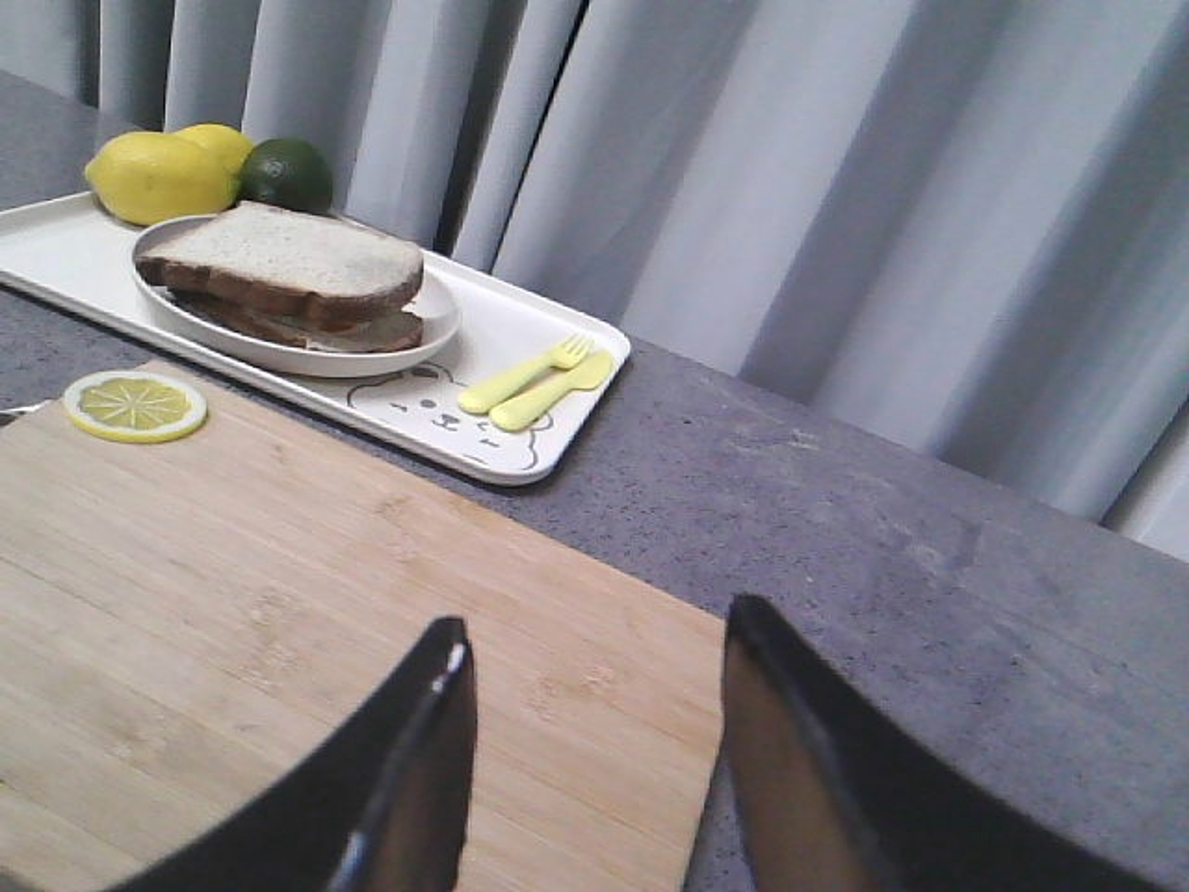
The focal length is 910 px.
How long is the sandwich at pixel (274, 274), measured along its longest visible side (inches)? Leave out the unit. 5.8
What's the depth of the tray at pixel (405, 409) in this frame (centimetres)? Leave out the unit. 52.7
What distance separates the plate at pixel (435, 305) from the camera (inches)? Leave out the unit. 25.0
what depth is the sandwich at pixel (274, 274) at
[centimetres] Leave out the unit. 51.4
